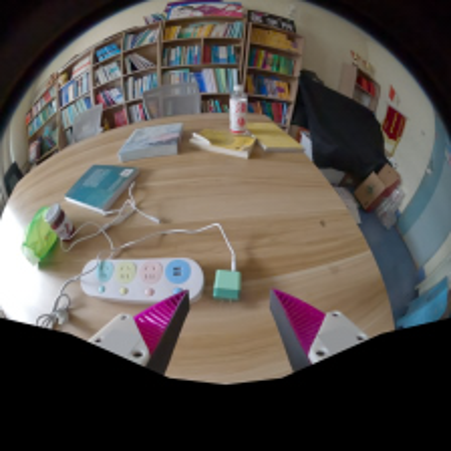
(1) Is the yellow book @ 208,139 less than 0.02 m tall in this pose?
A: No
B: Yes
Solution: A
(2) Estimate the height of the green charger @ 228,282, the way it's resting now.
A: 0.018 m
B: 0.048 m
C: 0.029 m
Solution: C
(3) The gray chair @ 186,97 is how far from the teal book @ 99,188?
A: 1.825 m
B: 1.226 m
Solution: B
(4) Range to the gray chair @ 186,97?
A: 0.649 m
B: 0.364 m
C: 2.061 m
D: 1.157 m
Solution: D
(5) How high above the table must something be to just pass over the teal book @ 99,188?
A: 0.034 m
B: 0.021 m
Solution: B
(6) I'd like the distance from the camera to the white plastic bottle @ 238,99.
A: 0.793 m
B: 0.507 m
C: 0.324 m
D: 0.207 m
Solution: B
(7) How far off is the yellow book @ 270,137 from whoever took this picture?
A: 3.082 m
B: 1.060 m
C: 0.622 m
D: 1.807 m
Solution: C
